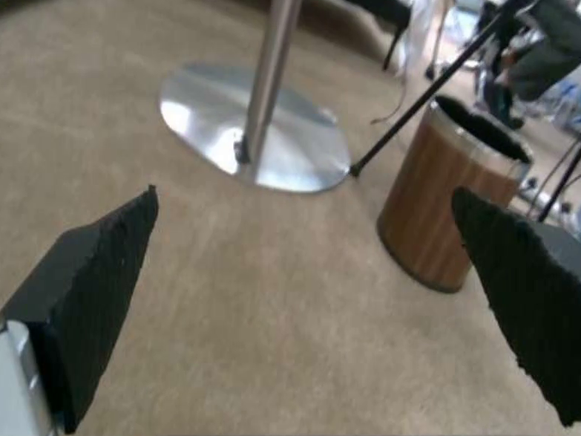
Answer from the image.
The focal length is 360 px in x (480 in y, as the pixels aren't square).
Estimate how far pixel (538, 56) lies from pixel (133, 10) in the physical scene. Report lengths in metres.
2.19 m
Depth reading at pixel (538, 56)? Report lengths in metres.
2.11 m
If you measured from the camera, would pixel (480, 352) or pixel (368, 53) be closer?
pixel (480, 352)
Tell me the distance from the viewpoint to pixel (294, 76). Report lengths in metres.
1.46 m
What's the distance from my viewpoint to pixel (497, 252)? Report lengths in metres.
0.11 m
Give an estimate of the distance between pixel (497, 252) and pixel (294, 76). Report lengths in metres.
1.42 m
